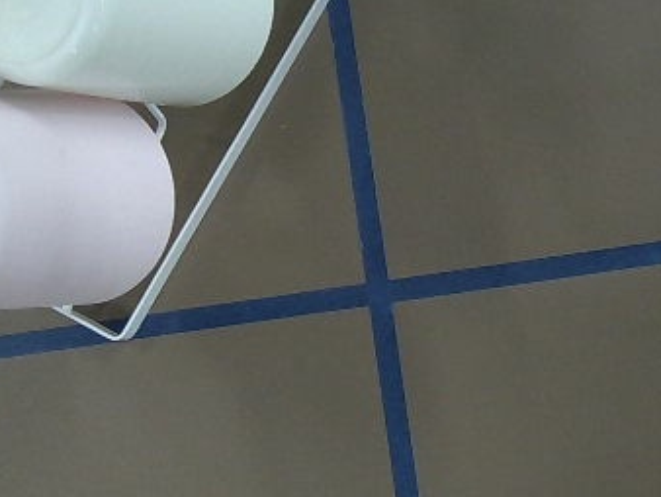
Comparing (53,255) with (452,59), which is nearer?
(53,255)

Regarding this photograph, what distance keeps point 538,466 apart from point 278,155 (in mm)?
177

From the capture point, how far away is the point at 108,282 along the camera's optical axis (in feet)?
0.989

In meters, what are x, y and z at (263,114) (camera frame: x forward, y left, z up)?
(0.410, 0.030, 0.060)

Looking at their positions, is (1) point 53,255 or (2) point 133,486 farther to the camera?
(2) point 133,486

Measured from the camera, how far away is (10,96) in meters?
0.275

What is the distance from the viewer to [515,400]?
388mm

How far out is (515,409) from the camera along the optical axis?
388mm

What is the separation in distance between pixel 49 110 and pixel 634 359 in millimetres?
256

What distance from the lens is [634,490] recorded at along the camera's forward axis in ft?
1.246

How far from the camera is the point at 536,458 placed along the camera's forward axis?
0.385m

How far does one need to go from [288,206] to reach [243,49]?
0.349 feet

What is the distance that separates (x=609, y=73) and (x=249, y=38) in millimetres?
173

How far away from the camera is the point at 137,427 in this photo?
0.403m

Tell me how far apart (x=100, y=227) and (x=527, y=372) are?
19.7 cm

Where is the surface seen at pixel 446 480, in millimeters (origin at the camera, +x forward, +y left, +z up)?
(388, -50, -100)

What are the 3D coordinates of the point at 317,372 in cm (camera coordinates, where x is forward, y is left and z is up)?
(39.7, 0.5, -5.4)

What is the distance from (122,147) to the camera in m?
0.296

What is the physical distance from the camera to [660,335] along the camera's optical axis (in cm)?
38.4

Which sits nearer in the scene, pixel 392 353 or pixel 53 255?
pixel 53 255

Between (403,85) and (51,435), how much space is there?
219 millimetres
